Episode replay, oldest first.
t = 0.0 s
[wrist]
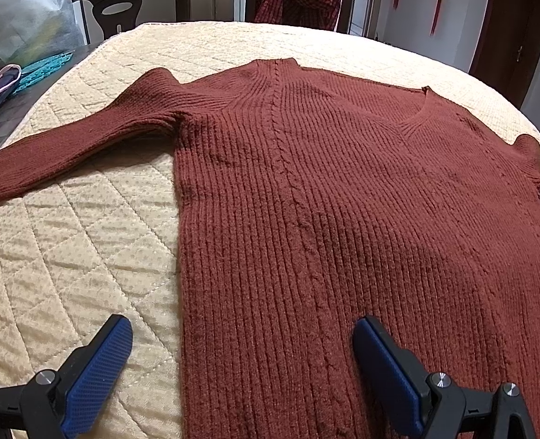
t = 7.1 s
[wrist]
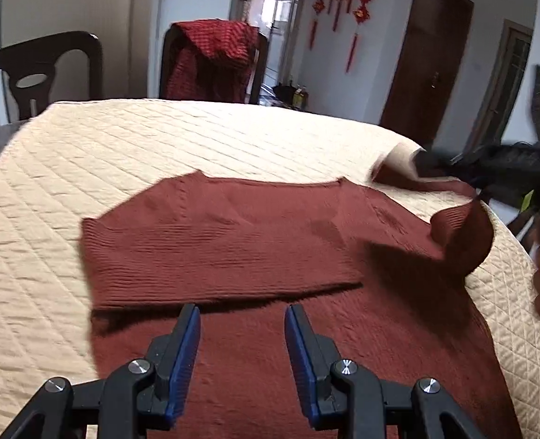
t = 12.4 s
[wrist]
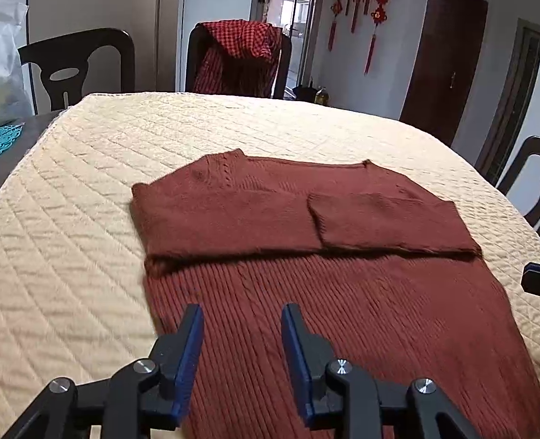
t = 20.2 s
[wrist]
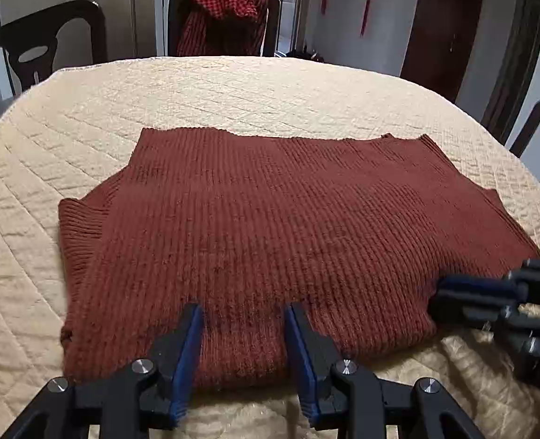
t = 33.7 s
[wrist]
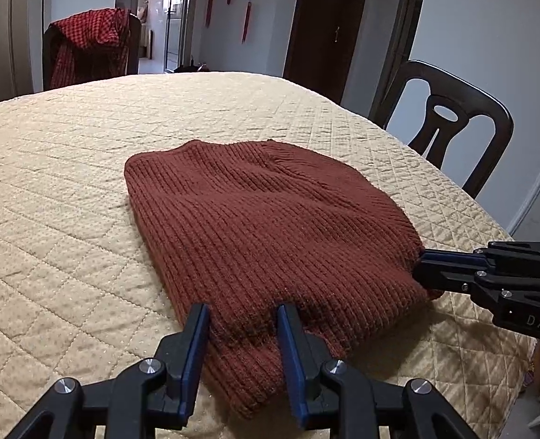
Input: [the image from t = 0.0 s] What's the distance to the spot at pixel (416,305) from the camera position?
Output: approx. 11.0 cm
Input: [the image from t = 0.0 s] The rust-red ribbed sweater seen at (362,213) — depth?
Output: approx. 14.0 cm
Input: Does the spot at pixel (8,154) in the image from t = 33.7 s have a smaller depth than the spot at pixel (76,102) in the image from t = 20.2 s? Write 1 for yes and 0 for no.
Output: 1
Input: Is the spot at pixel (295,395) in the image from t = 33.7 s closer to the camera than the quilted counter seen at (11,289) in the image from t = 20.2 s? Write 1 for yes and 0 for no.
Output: 1
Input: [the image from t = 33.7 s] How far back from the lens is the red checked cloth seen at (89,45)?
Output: approx. 68.6 cm
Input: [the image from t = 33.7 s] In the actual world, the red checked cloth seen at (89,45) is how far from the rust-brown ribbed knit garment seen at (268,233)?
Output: approx. 98.7 cm
